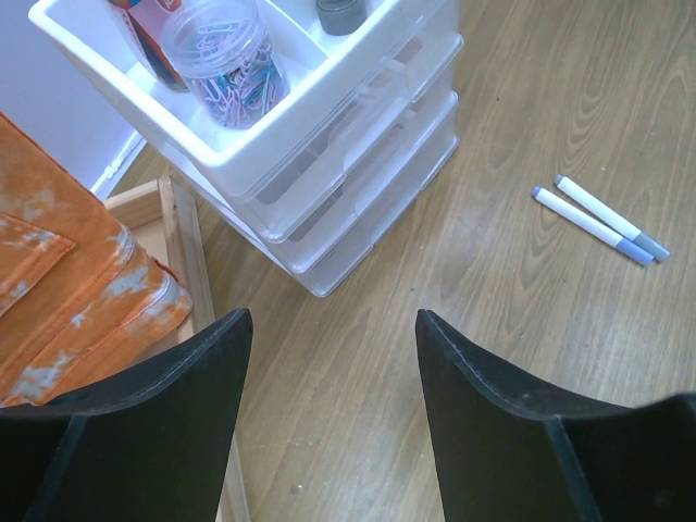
end effector lateral offset to the blue cap at x=626, y=247 = Right: 26.1 cm.
measured fingertip distance to the grey cap at x=342, y=16 = 22.2 cm.
remaining stroke from the jaw tips to the blue cap at x=626, y=247 = 18.1 cm.
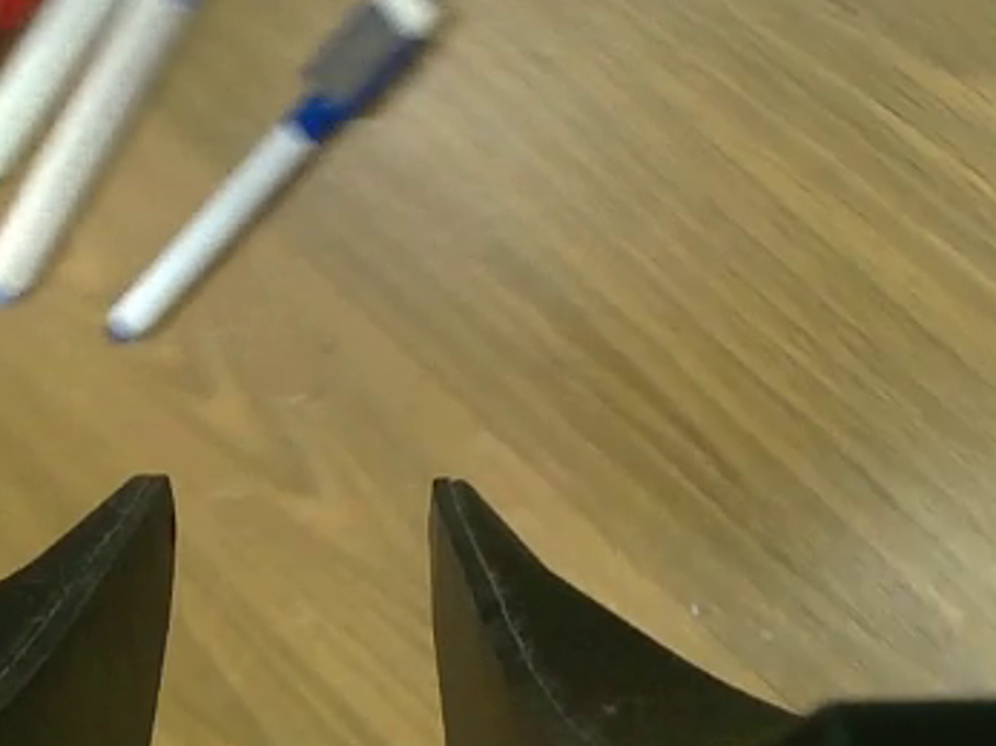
end effector lateral offset to the blue-capped pen at x=388, y=32 = Right: 1.5 cm.
remaining stroke from the jaw tips to the blue-capped pen at x=388, y=32 = 12.1 cm.
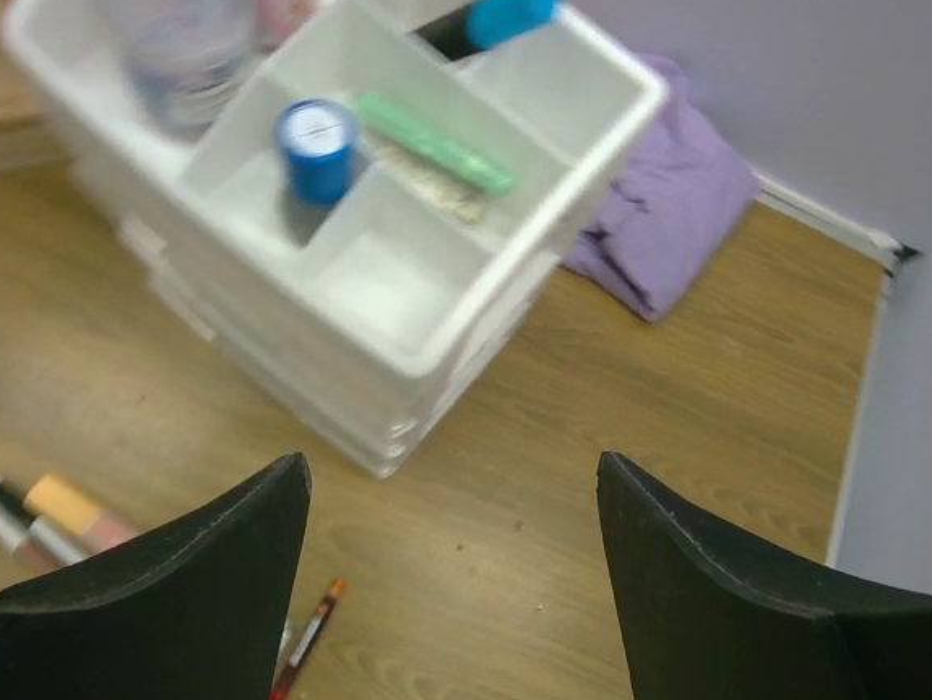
end effector lateral offset to the green highlighter at x=392, y=119 = Left: 3.1 cm.
remaining stroke from the jaw tips to the green highlighter at x=392, y=119 = 19.7 cm.
